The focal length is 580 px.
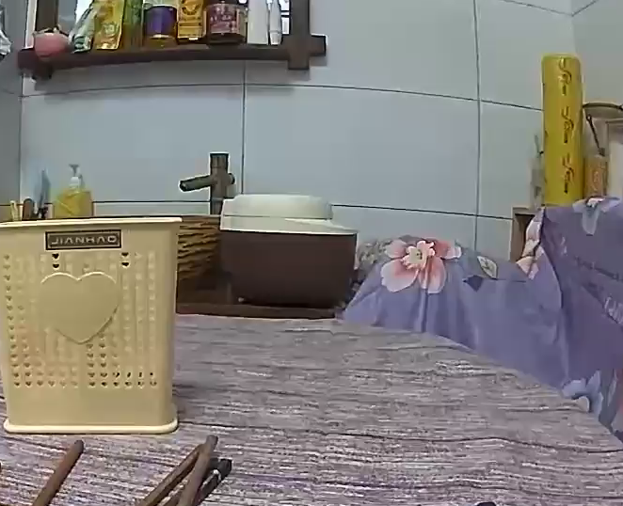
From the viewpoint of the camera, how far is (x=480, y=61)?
1.41 meters

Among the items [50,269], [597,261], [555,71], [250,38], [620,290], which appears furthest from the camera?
[250,38]

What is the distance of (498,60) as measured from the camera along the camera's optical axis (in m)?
1.42

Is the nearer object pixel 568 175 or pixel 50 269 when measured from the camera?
pixel 50 269

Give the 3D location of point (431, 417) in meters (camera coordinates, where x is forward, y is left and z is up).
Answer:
(0.455, -0.101, -0.131)

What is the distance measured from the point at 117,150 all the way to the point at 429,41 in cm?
83.9

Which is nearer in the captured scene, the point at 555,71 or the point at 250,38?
the point at 555,71

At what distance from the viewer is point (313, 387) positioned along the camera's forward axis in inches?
20.43

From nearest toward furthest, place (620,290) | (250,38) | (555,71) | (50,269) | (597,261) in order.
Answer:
(50,269) < (620,290) < (597,261) < (555,71) < (250,38)

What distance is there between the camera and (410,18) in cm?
140.0

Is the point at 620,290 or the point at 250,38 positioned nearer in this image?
the point at 620,290

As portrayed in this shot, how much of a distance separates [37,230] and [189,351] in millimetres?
302

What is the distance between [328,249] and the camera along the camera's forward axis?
3.118ft

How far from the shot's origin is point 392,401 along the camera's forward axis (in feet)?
1.61

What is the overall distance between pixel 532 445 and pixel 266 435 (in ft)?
0.65

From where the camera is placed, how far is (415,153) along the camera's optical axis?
1426 mm

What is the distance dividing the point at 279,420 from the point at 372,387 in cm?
12.0

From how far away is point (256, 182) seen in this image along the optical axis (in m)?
1.41

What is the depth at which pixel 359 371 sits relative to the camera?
0.57m

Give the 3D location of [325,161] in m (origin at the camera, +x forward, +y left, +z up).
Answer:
(1.418, -0.036, 0.226)

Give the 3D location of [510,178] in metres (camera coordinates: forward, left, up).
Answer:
(1.439, -0.516, 0.204)

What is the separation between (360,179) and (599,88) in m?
0.67

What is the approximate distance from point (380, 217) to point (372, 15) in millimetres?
521
